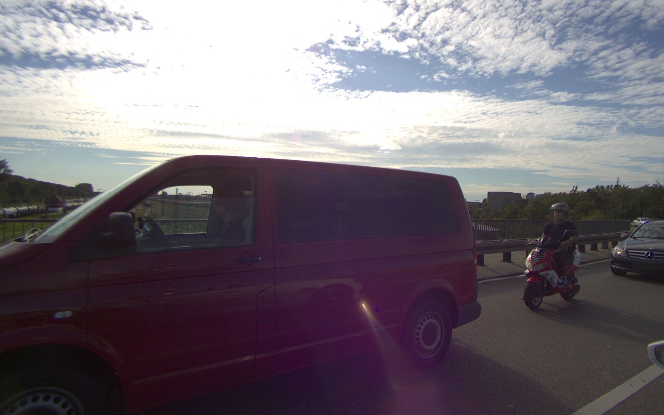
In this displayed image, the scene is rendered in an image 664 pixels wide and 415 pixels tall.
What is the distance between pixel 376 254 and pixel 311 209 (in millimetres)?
1790

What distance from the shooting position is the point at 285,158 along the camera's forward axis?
276 cm

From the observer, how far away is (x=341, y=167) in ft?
9.93

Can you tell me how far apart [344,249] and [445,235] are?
1.29 m

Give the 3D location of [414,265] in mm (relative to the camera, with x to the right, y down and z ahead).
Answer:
(763, 510, 3244)

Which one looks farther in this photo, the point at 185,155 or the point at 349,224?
the point at 349,224

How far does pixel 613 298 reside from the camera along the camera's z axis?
6174mm

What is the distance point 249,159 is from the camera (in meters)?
2.60

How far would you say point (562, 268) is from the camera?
5874mm

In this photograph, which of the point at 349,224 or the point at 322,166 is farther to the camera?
the point at 349,224

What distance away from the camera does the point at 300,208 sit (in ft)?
14.6

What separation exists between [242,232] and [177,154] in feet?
2.29

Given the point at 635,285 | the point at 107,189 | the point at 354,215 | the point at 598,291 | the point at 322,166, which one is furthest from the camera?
the point at 635,285

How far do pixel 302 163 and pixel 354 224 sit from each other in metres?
1.27

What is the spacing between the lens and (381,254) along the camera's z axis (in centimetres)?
303

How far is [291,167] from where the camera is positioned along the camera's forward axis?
8.76ft

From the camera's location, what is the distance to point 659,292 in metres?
6.78

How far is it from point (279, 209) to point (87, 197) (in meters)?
1.17

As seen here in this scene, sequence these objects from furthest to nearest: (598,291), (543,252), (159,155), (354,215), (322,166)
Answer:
(598,291)
(543,252)
(354,215)
(322,166)
(159,155)

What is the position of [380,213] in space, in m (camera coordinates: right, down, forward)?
(0.45, 0.03, 3.33)

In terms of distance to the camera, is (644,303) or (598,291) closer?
(644,303)

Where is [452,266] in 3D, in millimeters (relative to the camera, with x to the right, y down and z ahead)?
(1240, 573, 3566)

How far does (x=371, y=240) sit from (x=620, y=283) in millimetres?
8023
